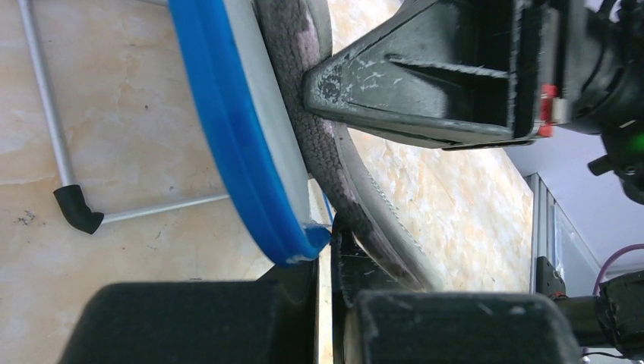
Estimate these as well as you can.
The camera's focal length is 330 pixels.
**Distance of the thin metal stand leg @ [68, 189] from the gripper fingertips?**
5.2 inches

